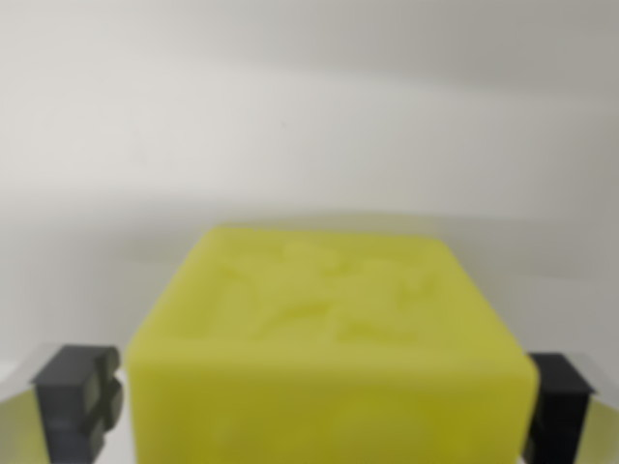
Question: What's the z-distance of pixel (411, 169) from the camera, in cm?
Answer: about 10.5 cm

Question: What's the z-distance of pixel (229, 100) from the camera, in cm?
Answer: about 10.2 cm

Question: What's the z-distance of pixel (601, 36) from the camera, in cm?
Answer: about 9.7 cm

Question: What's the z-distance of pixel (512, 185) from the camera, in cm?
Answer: about 10.6 cm

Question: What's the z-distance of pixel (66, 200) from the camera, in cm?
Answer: about 10.8 cm

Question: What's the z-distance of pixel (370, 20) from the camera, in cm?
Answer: about 9.7 cm

